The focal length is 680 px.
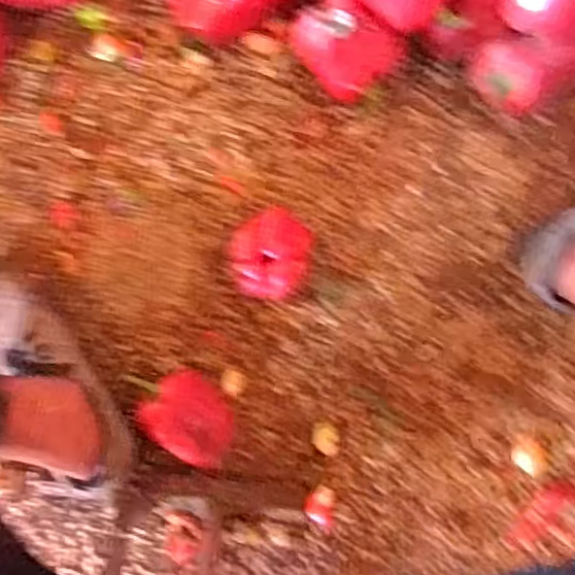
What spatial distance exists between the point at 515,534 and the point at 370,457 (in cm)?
16.4

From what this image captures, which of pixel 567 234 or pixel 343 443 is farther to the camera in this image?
pixel 343 443

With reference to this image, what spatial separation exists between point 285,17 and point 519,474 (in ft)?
1.729

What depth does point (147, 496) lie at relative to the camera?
71.1cm

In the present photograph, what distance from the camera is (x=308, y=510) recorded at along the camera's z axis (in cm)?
73.6

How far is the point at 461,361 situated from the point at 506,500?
148 millimetres

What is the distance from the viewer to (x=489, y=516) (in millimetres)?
751

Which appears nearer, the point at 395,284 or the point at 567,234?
the point at 567,234

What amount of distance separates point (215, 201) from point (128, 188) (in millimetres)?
95

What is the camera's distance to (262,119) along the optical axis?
0.727 metres

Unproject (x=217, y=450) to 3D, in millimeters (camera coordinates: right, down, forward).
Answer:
(-74, 163, 697)

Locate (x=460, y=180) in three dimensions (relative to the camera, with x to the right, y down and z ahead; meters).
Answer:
(0.177, -0.113, 0.732)

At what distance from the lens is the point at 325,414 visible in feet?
2.420

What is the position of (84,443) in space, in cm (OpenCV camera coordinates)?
(-18.4, 14.0, 61.1)

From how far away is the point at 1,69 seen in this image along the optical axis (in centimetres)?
69.3

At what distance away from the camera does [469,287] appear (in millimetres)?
739

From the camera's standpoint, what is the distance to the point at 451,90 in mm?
725

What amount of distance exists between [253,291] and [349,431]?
0.186m

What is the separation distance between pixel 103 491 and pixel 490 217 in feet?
1.652

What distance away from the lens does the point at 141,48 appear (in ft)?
2.352
